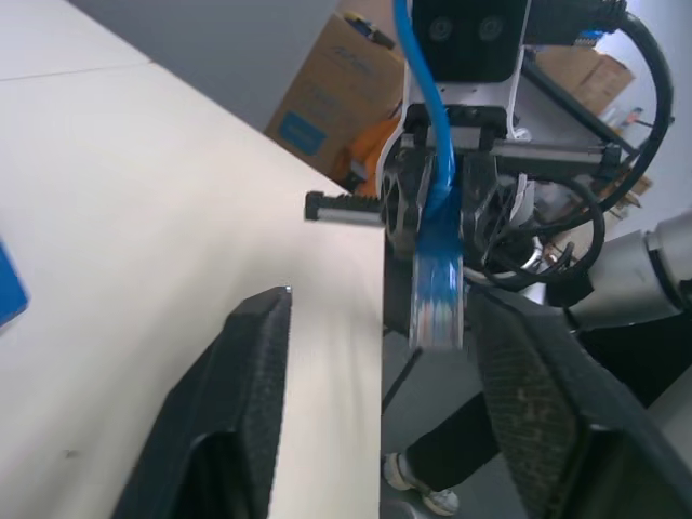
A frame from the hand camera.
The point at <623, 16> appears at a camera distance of 15.2 centimeters.
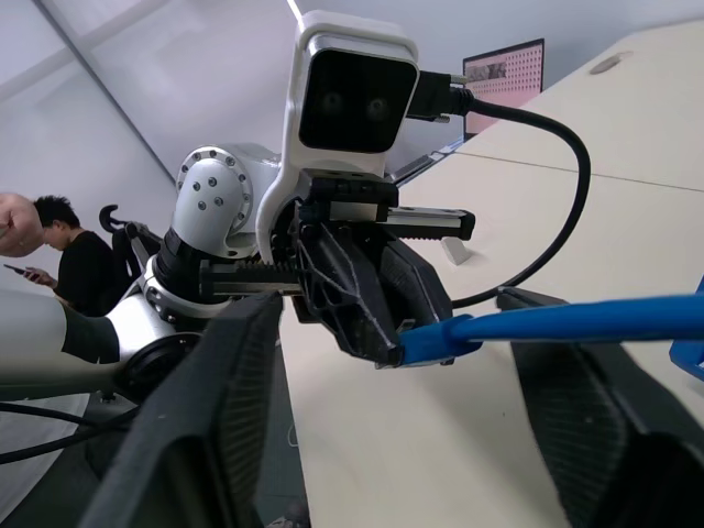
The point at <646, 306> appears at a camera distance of 5.4 centimeters.
